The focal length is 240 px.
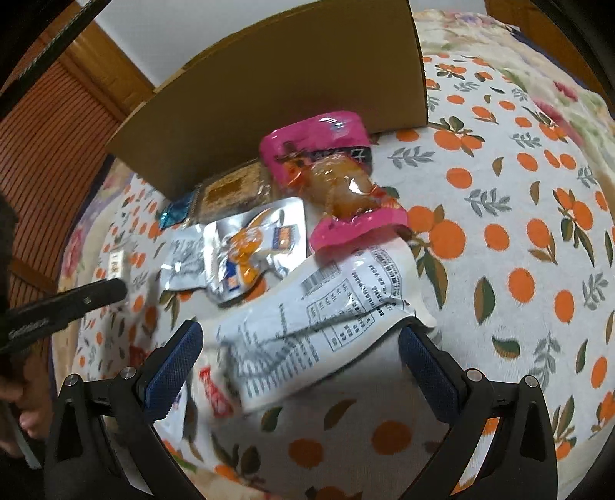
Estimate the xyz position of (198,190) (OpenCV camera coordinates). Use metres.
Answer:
(-0.109, -0.068, 0.227)

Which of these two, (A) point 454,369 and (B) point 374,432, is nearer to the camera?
(A) point 454,369

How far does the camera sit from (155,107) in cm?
14.4

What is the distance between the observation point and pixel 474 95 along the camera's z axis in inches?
6.40

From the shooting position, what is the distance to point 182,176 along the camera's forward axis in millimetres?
229

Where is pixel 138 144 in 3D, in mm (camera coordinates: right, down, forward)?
(-165, -112, 179)

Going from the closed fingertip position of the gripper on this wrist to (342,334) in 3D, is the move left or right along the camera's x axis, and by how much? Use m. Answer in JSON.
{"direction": "right", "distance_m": 0.020}

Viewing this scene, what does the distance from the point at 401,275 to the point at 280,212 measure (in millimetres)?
94

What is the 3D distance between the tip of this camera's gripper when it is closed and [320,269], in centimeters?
3.1

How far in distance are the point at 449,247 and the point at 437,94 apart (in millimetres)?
191

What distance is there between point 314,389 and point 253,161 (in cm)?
18.8

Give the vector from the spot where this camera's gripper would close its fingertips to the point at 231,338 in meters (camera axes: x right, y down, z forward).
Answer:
(-0.044, 0.015, 0.007)

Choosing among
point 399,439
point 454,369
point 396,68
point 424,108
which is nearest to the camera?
point 454,369

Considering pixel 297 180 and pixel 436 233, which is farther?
pixel 297 180

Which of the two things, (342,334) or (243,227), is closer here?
(342,334)

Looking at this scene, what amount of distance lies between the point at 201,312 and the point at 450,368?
172mm

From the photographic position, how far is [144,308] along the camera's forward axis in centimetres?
20.9

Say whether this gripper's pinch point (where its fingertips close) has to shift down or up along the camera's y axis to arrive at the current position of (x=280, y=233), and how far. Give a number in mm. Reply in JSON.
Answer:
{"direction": "up", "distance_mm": 51}

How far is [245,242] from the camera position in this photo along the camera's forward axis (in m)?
0.158

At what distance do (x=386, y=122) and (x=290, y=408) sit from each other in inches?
8.83

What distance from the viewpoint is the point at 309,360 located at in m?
0.117

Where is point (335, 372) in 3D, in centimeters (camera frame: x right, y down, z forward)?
(1.9, 6.5, 11.9)

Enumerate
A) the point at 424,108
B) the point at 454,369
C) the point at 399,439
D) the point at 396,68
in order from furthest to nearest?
the point at 424,108 → the point at 396,68 → the point at 399,439 → the point at 454,369

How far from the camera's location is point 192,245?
0.186 metres

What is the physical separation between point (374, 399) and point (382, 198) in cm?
11.2

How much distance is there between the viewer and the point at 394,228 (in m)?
0.127

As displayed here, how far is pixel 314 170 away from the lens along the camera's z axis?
148mm
